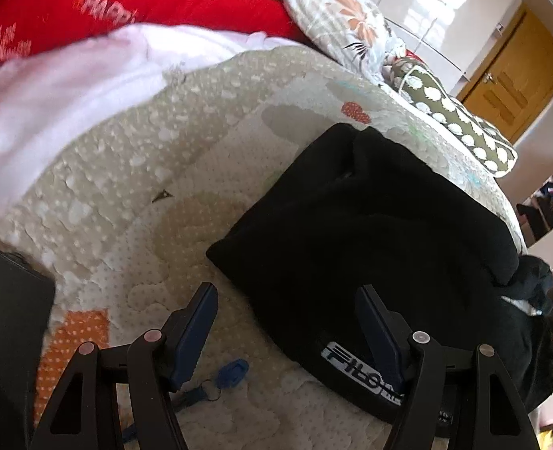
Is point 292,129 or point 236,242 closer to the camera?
point 236,242

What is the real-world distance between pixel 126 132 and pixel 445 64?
7.033 ft

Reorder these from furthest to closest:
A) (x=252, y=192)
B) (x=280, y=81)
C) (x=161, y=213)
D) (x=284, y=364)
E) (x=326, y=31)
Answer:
1. (x=326, y=31)
2. (x=280, y=81)
3. (x=252, y=192)
4. (x=161, y=213)
5. (x=284, y=364)

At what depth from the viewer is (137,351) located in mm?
63

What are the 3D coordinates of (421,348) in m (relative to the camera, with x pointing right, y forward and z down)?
(0.047, 0.063, 0.040)

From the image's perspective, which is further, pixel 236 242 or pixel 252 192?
pixel 252 192

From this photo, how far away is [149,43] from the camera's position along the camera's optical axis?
0.29m

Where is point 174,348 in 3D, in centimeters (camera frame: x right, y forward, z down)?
(-3.4, 6.8, 4.0)

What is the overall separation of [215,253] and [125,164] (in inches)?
3.89

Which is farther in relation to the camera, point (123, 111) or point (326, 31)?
point (326, 31)

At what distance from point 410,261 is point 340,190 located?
6.9 cm

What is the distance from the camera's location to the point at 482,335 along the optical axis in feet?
0.46

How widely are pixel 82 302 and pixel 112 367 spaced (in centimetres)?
6.1

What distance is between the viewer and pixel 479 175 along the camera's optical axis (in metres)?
0.41

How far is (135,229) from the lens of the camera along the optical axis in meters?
0.13

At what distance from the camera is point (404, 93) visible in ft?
1.48

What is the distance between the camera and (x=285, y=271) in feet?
0.43

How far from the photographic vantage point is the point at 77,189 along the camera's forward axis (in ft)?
0.42

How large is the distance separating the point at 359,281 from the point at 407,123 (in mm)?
343

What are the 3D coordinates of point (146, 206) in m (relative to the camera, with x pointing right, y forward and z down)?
(-0.082, 0.140, -0.012)

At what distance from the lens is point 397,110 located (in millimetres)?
379

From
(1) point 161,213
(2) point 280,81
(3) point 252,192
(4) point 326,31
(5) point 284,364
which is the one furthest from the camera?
(4) point 326,31

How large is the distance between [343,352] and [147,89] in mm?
280
